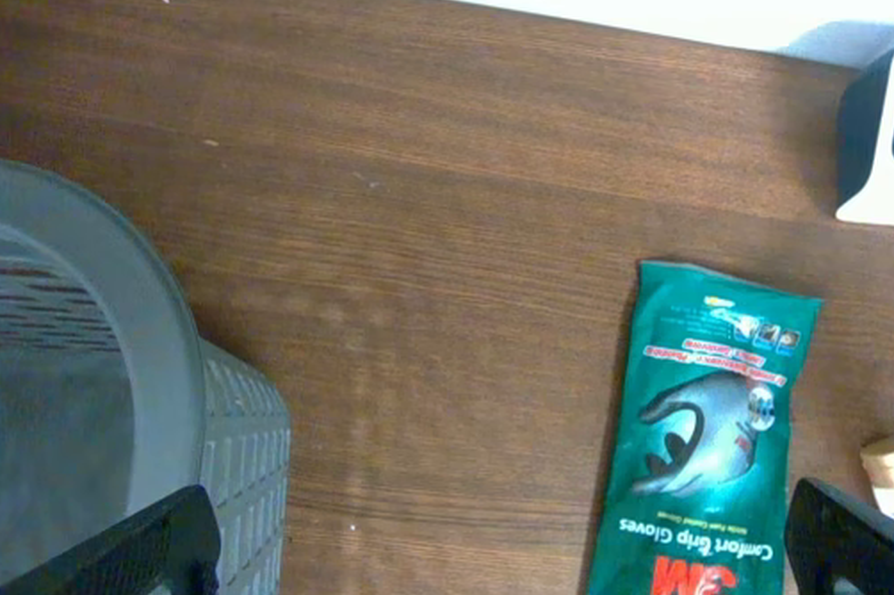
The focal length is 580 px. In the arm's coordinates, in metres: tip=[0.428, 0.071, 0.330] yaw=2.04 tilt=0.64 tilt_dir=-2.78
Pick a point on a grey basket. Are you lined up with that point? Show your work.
Grey basket: pixel (79, 437)
Going straight down, the gripper lands at: (464, 439)
Offset right in the picture ≈ -0.263 m
Offset up in the picture ≈ 0.000 m
Picture right, in the arm's axes = (cos(yaw), sin(yaw)) = (cos(2.04), sin(2.04)) = (-0.452, 0.892)
Picture up, in the arm's axes = (-sin(yaw), cos(yaw)) = (-0.892, -0.452)
Move = offset right × picture right + offset up × picture up = -0.263 × (-0.452, 0.892) + 0.000 × (-0.892, -0.452) = (0.119, -0.235) m
Goal = tip + move = (0.428, 0.071) + (0.119, -0.235) = (0.547, -0.164) m
Distance to move = √(0.119² + (-0.235)²) = 0.263 m
Lined up (within 0.02 m)? 0.263 ≥ 0.02, so no
